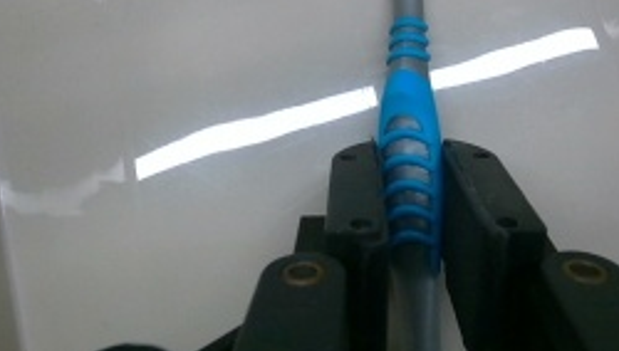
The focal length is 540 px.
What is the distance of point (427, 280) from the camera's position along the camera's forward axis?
0.293 ft

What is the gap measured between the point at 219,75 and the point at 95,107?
0.029 meters

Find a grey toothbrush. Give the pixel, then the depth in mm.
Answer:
[409, 119], 90 mm

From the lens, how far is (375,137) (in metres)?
0.113

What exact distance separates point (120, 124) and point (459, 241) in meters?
0.080

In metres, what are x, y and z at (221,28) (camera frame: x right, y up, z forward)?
(-0.019, 0.033, 0.122)

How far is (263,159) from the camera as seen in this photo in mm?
119

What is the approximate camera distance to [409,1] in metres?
0.108

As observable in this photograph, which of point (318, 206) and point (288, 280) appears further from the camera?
point (318, 206)

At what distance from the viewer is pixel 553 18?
0.113 m

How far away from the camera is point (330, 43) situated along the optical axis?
11.9cm

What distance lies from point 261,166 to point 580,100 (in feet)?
0.233

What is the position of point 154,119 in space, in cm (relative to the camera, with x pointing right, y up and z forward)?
(-3.4, 1.2, 12.3)

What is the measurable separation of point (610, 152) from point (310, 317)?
0.272 ft

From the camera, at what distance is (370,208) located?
0.255ft

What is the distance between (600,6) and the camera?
0.112 metres

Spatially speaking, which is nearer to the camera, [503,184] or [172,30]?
[503,184]
